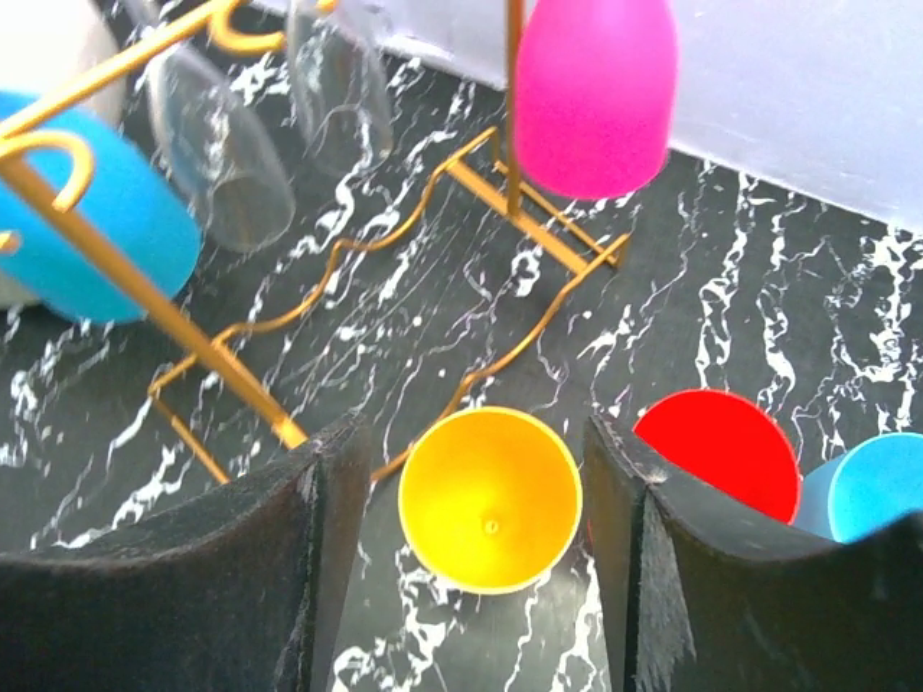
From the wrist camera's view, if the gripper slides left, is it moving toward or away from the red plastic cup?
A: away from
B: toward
A
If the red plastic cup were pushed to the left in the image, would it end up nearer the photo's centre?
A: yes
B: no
A
